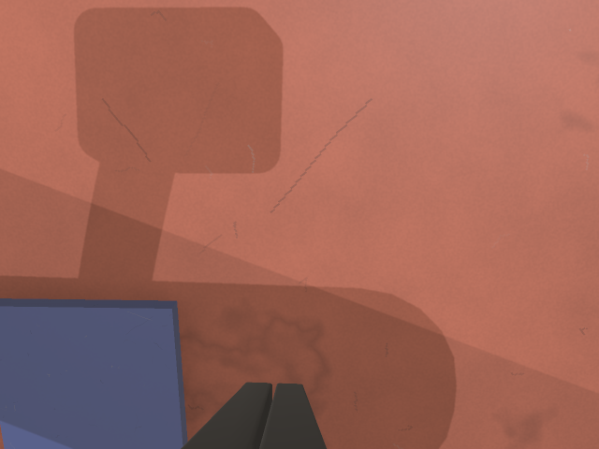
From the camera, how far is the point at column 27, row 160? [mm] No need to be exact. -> 198
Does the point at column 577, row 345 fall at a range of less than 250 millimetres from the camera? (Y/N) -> Y
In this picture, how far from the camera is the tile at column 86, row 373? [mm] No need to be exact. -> 210
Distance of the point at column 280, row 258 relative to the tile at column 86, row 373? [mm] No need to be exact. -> 65
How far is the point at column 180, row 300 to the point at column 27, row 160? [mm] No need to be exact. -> 55
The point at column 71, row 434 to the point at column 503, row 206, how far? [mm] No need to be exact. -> 139
